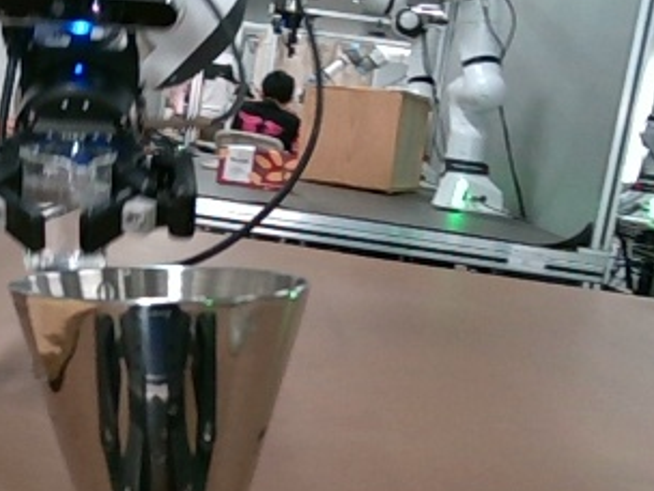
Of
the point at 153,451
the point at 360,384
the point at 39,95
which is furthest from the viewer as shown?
the point at 360,384

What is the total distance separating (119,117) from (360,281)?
63.8 centimetres

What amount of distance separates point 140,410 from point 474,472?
0.380 m

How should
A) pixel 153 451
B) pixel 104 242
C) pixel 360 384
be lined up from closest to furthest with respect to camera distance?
pixel 153 451 < pixel 104 242 < pixel 360 384

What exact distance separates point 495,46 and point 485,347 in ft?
6.046

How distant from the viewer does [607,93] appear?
2.063m

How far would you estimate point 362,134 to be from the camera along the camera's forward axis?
2.800 metres

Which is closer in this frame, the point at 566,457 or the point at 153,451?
the point at 153,451

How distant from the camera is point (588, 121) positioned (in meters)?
2.156

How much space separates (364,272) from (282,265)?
0.378 ft

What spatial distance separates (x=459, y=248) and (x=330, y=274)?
0.872m

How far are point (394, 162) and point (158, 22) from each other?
238.0 centimetres

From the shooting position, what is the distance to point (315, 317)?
781 mm

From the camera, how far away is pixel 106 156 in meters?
0.422

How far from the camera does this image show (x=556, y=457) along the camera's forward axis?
1.661ft

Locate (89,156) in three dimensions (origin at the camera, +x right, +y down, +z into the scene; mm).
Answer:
(-122, -46, 417)

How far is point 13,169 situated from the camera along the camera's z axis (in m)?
0.411

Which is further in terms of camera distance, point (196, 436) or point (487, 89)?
point (487, 89)

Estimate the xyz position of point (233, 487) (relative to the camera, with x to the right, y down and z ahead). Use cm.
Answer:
(-1.4, 3.5, 11.8)

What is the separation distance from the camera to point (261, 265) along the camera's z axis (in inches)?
40.51

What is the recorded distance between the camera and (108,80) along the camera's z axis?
1.392ft

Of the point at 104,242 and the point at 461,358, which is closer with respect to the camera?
the point at 104,242

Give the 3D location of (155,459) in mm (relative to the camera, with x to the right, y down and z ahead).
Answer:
(-23, 29, 110)
